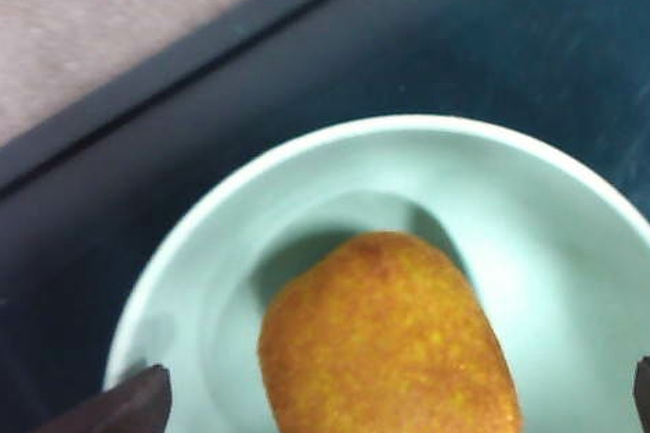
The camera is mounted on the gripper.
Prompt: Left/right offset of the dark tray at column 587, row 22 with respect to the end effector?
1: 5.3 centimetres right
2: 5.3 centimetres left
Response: 1

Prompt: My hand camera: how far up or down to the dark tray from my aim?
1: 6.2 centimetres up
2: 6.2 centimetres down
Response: 1

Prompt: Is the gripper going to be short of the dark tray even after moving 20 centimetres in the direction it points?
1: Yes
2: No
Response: 2

